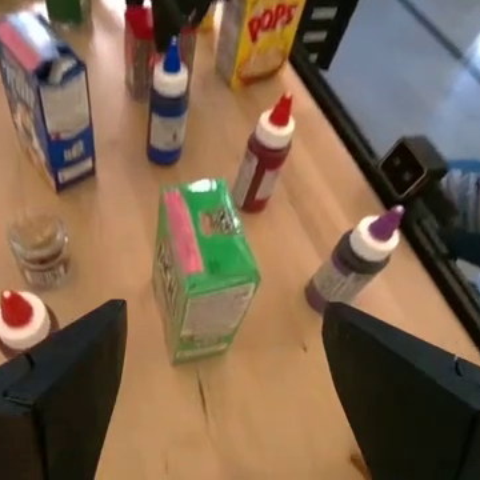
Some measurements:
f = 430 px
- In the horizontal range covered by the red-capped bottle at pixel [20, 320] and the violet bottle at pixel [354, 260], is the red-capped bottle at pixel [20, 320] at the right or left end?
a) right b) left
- b
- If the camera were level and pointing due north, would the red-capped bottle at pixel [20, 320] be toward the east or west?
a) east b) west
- b
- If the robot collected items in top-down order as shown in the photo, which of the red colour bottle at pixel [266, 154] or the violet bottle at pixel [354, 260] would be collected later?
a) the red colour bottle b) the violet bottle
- b
